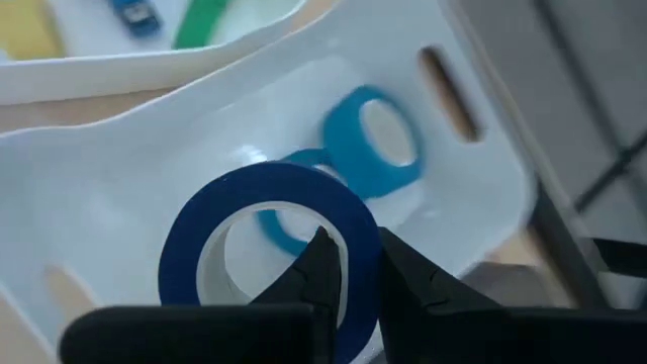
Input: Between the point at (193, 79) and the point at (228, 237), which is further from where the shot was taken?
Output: The point at (228, 237)
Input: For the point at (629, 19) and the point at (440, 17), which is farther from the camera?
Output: The point at (629, 19)
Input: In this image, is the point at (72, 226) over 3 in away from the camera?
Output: Yep
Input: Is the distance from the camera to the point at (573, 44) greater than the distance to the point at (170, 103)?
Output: Yep
